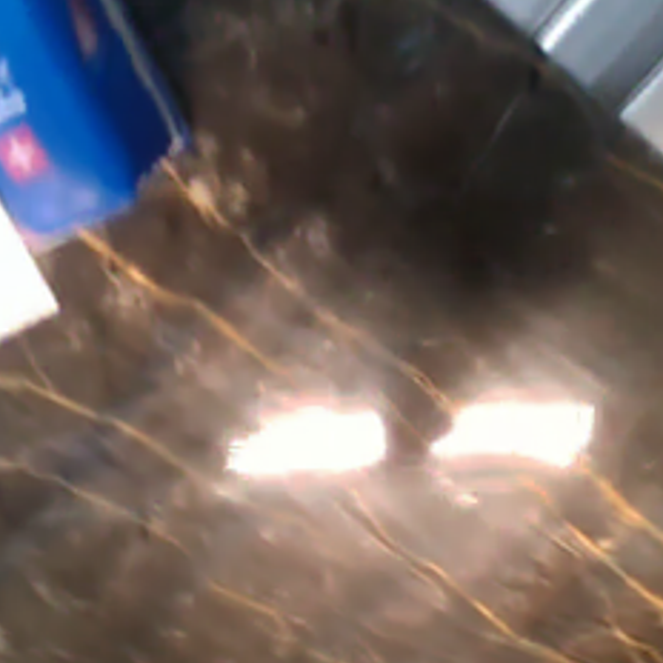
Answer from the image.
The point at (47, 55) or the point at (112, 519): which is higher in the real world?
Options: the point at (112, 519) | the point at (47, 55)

the point at (47, 55)

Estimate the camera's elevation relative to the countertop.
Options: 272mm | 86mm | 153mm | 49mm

272mm

